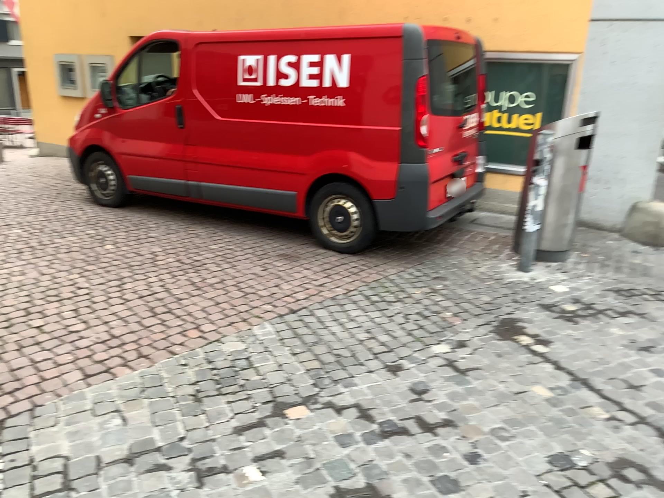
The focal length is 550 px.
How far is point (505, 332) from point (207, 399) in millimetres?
1910

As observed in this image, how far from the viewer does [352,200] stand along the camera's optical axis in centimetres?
469

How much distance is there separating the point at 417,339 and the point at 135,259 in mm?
2512

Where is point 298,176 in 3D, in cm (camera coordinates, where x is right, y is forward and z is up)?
(-25, 480, 63)

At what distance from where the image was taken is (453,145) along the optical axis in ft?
15.2

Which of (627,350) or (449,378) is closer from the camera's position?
(449,378)

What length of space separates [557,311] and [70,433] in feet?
10.2

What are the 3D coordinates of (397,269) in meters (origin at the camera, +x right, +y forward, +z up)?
(0.58, 4.58, -0.17)

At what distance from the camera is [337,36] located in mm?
4383

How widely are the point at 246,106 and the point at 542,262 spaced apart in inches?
117

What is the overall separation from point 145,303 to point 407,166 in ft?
7.43

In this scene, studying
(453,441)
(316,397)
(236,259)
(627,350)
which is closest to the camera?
(453,441)

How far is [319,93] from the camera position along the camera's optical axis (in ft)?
15.0

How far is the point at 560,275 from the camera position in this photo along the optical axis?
450 cm

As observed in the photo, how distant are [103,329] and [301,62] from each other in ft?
8.68

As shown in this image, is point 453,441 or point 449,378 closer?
point 453,441

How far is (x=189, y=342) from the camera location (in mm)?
3186

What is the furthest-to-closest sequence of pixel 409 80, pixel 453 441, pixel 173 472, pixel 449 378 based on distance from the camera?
pixel 409 80
pixel 449 378
pixel 453 441
pixel 173 472

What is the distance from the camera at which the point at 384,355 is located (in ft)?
10.3

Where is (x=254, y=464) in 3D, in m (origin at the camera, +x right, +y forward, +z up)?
(-0.29, 2.18, -0.85)

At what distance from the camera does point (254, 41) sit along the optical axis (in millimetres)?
4750

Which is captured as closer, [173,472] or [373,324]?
[173,472]

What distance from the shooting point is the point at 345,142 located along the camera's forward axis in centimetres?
459
